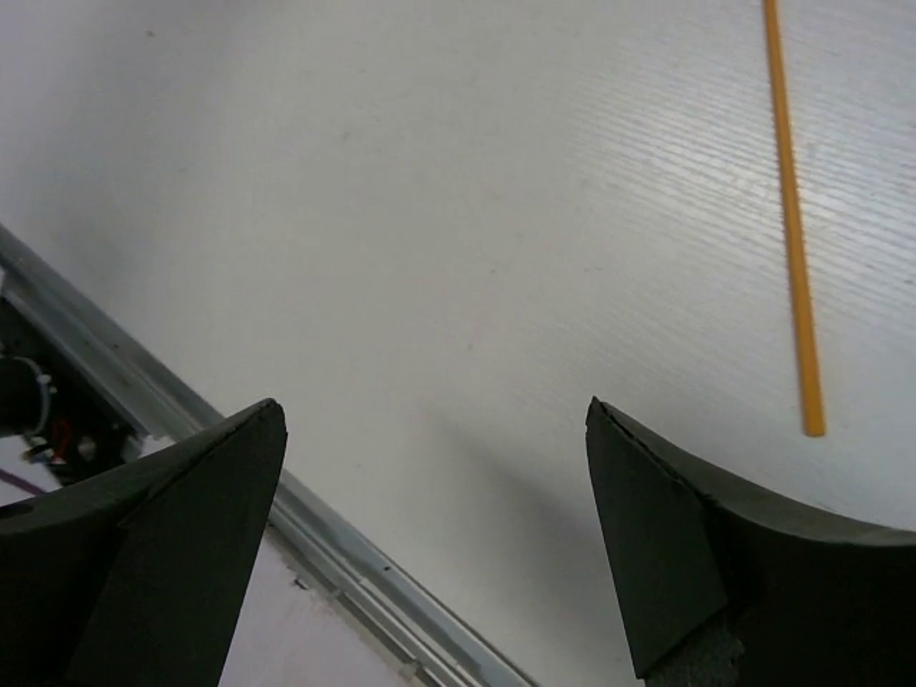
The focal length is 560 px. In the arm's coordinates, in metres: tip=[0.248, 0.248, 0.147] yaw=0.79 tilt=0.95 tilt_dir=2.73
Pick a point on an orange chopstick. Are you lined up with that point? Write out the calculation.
Orange chopstick: at (806, 349)
Where the gripper would land if it went straight down: (572, 381)
Gap right in the image ~ 0.098 m
Gap up in the image ~ 0.017 m
Image right, in the arm's axes = (cos(yaw), sin(yaw)) = (cos(0.79), sin(0.79)) = (0.704, 0.710)
Image up, in the arm's axes = (-sin(yaw), cos(yaw)) = (-0.710, 0.704)
Move = gap right * image right + gap up * image up = 0.098 * (0.704, 0.710) + 0.017 * (-0.710, 0.704) = (0.057, 0.082) m
Target = tip + move = (0.248, 0.248) + (0.057, 0.082) = (0.305, 0.330) m
Length of the move = sqrt(0.057**2 + 0.082**2) = 0.100 m
Lined up (within 0.02 m)? 0.100 >= 0.02, so no
